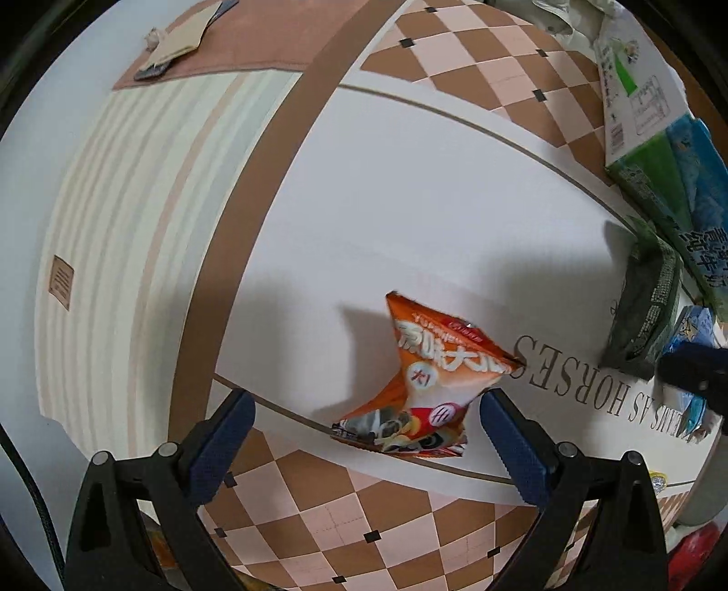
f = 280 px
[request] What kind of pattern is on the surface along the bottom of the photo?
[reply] Brown and pale pink checked diamonds
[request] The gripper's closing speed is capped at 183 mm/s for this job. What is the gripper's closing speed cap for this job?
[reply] The closing speed is capped at 183 mm/s.
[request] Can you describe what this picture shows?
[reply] A gripper with two open fingers is positioned around an orange snack packet on a patterned cloth or mat, with other packets at the right and a striped cloth at the left.
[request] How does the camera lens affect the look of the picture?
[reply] The wide-angle lens makes straight lines look curved, especially toward the edges.
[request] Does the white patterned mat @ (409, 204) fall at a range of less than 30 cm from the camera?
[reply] yes
